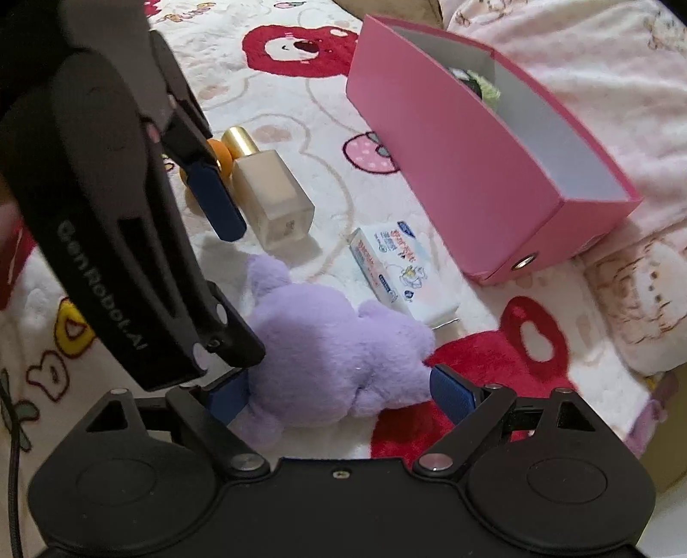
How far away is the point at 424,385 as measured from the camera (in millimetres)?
154

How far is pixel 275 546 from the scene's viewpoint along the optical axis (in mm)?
37

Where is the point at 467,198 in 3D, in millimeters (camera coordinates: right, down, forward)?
(90, -69, 210)

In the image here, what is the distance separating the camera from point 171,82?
10.9 centimetres

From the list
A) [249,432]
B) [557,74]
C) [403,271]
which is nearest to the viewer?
[249,432]

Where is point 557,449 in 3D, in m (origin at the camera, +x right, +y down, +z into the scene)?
(0.045, 0.032, 0.050)

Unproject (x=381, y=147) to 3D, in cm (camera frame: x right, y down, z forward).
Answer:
(4.0, -14.6, 29.2)

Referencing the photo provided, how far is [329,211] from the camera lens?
0.776 feet

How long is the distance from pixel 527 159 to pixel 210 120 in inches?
10.61

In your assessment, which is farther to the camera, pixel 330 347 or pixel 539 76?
pixel 539 76

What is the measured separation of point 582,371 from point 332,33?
61.6 centimetres

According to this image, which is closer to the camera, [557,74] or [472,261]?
[472,261]

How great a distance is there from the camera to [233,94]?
0.28 m

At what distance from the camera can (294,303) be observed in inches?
6.23

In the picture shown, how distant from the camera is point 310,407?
0.455 ft

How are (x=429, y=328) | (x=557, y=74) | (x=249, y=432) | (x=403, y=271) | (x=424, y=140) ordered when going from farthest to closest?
(x=557, y=74) → (x=424, y=140) → (x=403, y=271) → (x=429, y=328) → (x=249, y=432)

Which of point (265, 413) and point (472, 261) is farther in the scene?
point (472, 261)

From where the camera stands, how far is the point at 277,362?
5.55 inches

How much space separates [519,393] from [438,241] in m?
0.14

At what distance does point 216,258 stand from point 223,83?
23.9 cm

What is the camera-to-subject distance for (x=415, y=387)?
15.2 centimetres

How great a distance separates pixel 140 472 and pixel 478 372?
0.20 meters

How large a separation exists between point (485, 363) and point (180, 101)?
241 mm
